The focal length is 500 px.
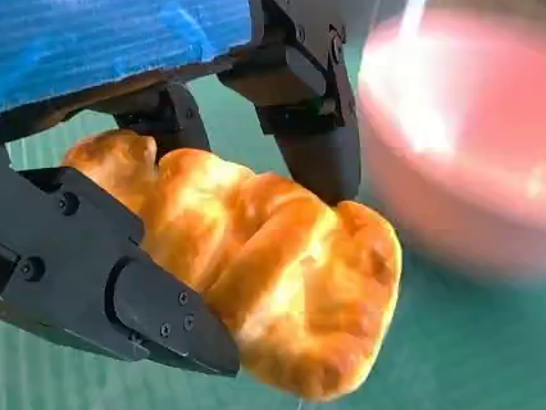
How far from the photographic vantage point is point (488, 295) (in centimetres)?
32.8

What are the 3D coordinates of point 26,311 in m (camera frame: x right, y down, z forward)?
(-0.037, 0.016, 0.075)

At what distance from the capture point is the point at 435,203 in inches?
9.68

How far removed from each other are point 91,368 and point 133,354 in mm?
180

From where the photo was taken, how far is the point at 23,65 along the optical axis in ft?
0.179

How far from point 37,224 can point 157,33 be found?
1.37 inches

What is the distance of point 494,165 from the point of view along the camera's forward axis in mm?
382

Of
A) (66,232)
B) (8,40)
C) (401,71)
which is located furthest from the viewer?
(401,71)

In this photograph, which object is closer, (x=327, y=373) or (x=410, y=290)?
(x=327, y=373)

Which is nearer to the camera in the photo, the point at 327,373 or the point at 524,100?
the point at 327,373

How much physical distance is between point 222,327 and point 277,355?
0.020 meters

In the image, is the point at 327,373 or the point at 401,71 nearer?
the point at 327,373

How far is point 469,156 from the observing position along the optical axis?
386 mm

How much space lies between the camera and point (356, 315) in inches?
4.98

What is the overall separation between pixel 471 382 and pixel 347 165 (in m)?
0.191

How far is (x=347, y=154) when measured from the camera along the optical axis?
146 millimetres

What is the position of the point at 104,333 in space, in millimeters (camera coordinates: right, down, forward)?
(-29, 22, 88)

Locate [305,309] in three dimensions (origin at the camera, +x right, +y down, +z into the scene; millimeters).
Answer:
(8, 26, 127)

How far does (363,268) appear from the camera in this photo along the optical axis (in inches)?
5.20

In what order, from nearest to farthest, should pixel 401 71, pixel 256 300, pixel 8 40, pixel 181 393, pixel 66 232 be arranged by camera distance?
pixel 8 40
pixel 66 232
pixel 256 300
pixel 181 393
pixel 401 71

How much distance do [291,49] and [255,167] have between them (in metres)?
0.280

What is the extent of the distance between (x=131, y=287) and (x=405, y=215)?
7.73 inches

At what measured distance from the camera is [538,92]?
36.6 cm
